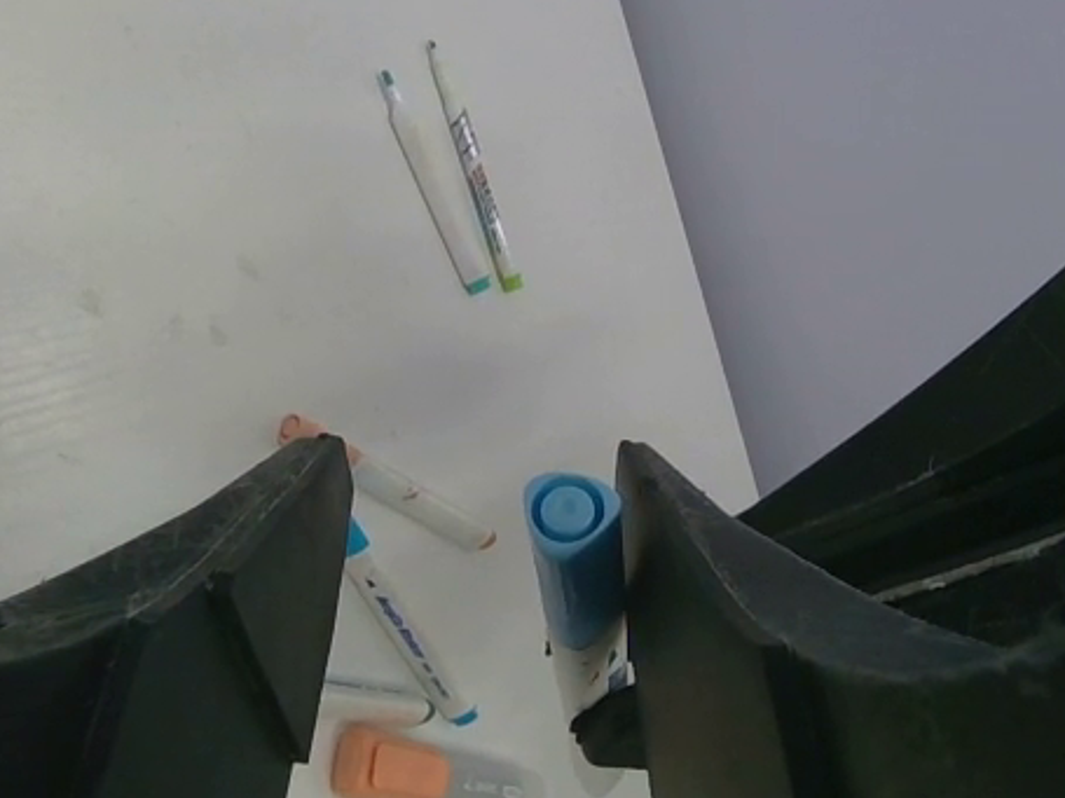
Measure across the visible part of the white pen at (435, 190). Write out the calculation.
True span: about 11.2 cm
Endpoints: (382, 71), (480, 291)
Apparent span = sqrt((480 - 382)^2 + (291 - 71)^2) = 241 px
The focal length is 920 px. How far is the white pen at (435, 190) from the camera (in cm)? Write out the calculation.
Depth = focal length * true span / apparent span = 920 * 11.2 / 241 = 42.8 cm
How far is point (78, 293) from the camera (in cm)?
27.5
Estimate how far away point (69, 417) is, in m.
0.264
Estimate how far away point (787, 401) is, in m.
0.750
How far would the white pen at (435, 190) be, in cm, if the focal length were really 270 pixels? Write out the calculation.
Depth = focal length * true span / apparent span = 270 * 11.2 / 241 = 12.5 cm
